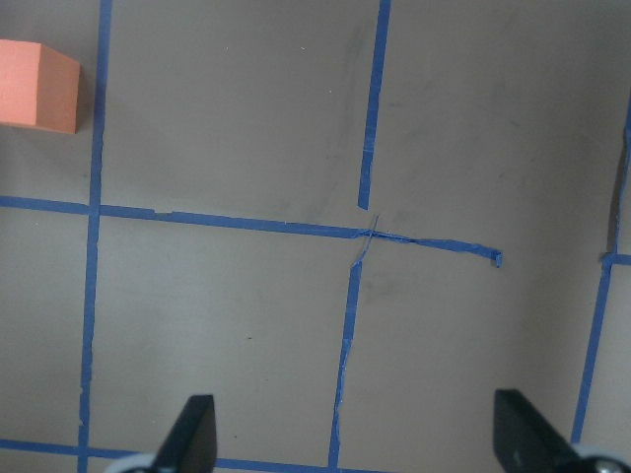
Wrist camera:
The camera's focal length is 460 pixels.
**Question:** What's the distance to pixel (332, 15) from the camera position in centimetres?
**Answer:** Approximately 40.1 cm.

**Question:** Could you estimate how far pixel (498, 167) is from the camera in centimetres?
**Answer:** Approximately 42.2 cm.

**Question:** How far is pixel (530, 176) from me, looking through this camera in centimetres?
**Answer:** Approximately 42.4 cm.

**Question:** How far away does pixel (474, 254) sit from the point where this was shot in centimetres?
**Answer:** Approximately 43.2 cm.

